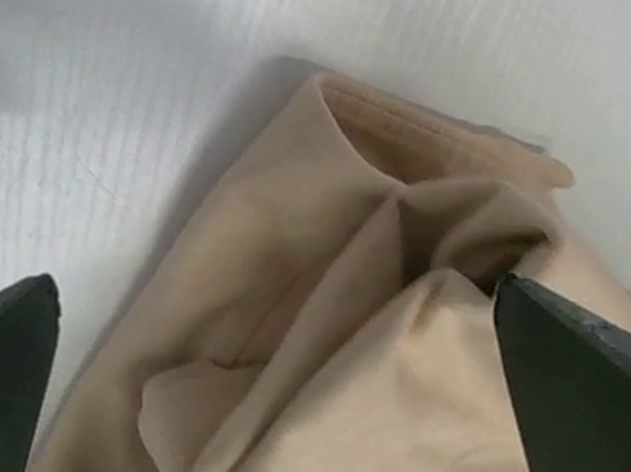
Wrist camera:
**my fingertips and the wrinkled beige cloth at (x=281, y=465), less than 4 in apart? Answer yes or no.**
Yes

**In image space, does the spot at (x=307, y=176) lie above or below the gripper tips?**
Above

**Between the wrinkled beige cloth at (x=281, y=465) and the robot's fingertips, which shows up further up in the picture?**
The robot's fingertips

